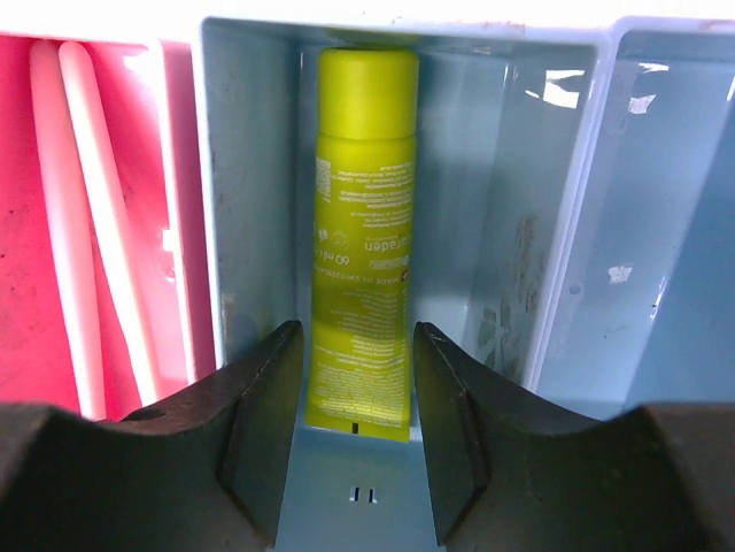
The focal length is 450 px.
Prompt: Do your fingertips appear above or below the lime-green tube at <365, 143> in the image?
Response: below

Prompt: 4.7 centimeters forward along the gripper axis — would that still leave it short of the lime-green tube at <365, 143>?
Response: no

